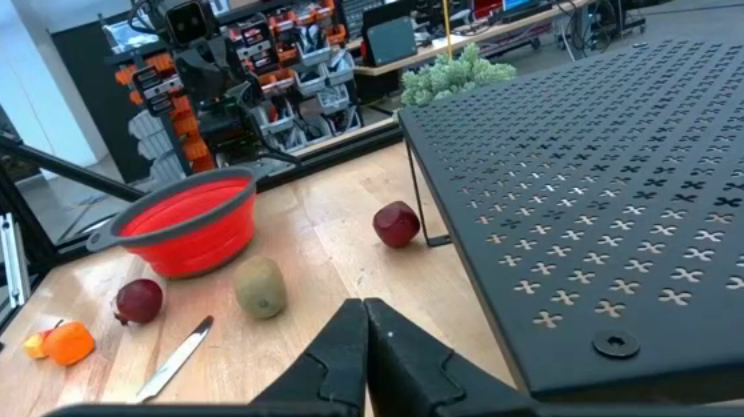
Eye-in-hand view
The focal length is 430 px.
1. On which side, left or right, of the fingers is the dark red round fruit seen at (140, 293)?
Left.
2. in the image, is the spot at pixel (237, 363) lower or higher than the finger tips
Lower.
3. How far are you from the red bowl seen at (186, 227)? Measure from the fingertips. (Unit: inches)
Approx. 15.3 inches.
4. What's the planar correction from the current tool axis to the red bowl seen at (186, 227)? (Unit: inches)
6.1 inches left; 3.6 inches down.
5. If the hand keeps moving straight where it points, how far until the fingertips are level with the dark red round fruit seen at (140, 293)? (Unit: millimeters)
Approx. 310 millimeters.
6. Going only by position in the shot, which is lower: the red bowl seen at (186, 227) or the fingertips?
The fingertips.
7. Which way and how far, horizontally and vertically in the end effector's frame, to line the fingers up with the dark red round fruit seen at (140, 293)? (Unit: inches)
7.9 inches left; 6.1 inches down.
